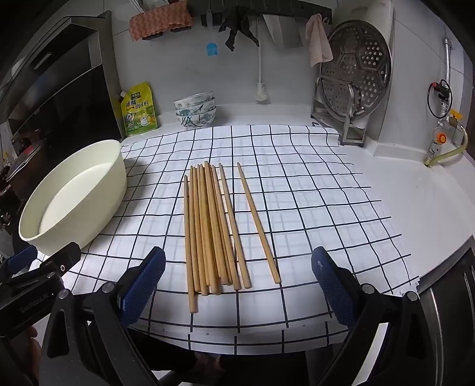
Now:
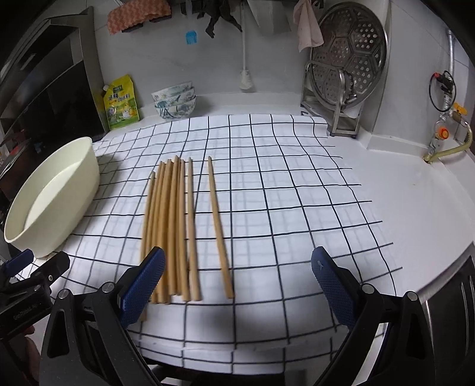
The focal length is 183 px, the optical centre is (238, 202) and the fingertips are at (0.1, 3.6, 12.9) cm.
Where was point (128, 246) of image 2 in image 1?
[169, 244]
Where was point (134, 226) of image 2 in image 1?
[173, 225]
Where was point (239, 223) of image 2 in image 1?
[275, 220]
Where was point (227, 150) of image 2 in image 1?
[253, 157]
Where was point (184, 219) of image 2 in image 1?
[225, 217]
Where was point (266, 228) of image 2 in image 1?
[299, 223]
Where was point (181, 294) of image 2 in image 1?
[231, 283]
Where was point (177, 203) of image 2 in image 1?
[217, 203]
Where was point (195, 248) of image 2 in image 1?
[239, 243]
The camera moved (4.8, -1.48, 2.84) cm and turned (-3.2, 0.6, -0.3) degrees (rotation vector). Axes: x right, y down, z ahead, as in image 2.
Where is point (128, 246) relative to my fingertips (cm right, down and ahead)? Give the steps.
Same point in image 1: (169, 244)
Lens distortion: too large to triangulate
Depth ≈ 19.9 cm
Right of the camera ≈ -14.1 cm
Down from the camera ≈ 5.7 cm
Offset = (right, down, depth) - fingertips = (-14.1, 5.7, 19.9) - (0.1, 3.6, 12.9) = (-14.2, 2.1, 7.0) cm
Between the fingers? no
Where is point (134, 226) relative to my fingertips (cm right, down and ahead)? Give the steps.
Same point in image 1: (173, 225)
Lens distortion: too large to triangulate
Depth ≈ 22.0 cm
Right of the camera ≈ -14.3 cm
Down from the camera ≈ 3.3 cm
Offset = (right, down, depth) - fingertips = (-14.3, 3.3, 22.0) - (0.1, 3.6, 12.9) = (-14.4, -0.3, 9.1) cm
Between the fingers? no
